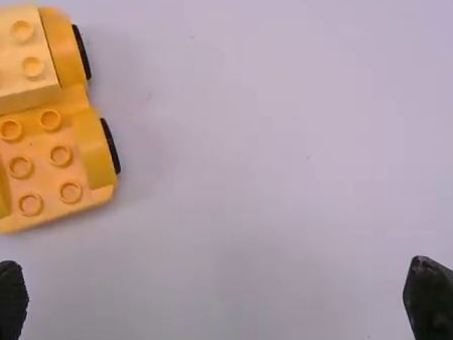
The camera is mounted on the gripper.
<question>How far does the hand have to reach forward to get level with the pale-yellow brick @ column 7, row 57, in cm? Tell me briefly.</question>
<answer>The pale-yellow brick @ column 7, row 57: 7.9 cm.</answer>
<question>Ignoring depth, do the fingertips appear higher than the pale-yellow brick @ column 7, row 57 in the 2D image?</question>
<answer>No.</answer>
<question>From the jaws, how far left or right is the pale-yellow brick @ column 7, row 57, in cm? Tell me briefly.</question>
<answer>8.0 cm to the left to line up with the pale-yellow brick @ column 7, row 57.</answer>
